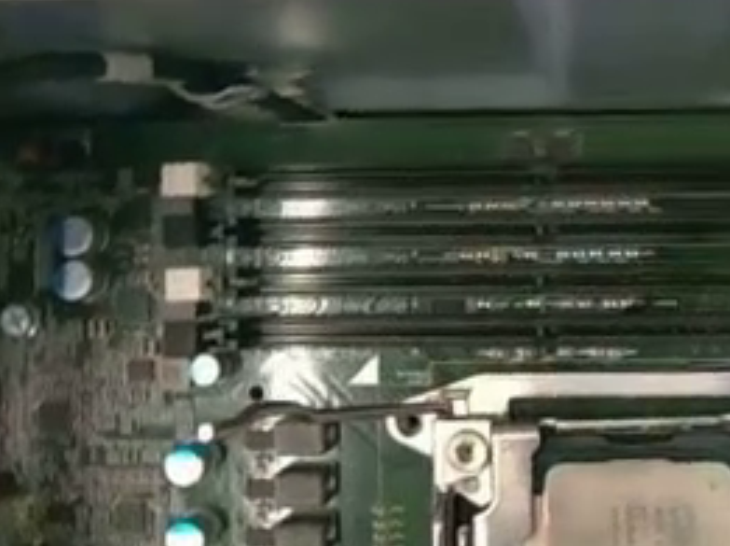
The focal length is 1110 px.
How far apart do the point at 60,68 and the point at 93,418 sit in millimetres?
85

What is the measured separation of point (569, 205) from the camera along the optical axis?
222mm

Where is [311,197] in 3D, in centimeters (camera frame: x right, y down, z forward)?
(-1.0, -1.6, 23.2)

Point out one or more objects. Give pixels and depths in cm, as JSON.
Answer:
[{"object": "cpu cover", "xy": [476, 533], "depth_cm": 22.3}]

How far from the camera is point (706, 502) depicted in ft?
0.70

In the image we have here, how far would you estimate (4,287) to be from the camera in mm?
247

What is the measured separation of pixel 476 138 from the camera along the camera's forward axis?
22.7 cm

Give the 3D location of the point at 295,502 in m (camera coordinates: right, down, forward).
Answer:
(-0.013, 0.046, 0.230)

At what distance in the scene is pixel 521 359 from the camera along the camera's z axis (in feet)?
0.74

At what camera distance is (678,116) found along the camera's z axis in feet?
0.71

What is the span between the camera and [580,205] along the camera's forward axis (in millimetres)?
222

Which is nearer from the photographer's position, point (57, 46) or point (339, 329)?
point (57, 46)

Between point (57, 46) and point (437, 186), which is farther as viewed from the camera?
point (437, 186)

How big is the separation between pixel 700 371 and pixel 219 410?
99 millimetres

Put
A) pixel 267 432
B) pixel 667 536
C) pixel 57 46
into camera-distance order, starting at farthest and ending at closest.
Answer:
pixel 267 432 > pixel 667 536 > pixel 57 46

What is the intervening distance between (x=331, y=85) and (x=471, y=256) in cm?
4.4

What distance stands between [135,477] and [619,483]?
0.10m

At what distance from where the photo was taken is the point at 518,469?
22.0 centimetres
